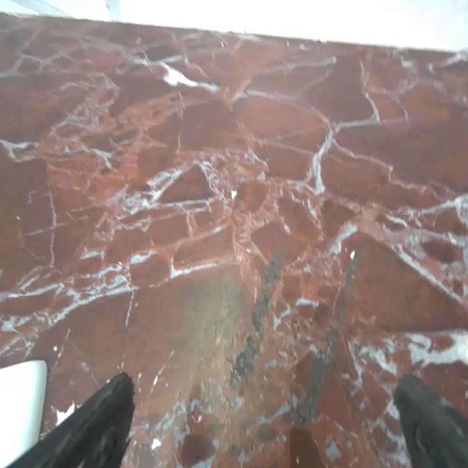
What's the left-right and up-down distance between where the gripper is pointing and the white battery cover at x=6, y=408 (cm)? Left by 13.6 cm and down by 5.4 cm.
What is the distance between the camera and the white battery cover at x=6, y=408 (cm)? 14.2 cm.
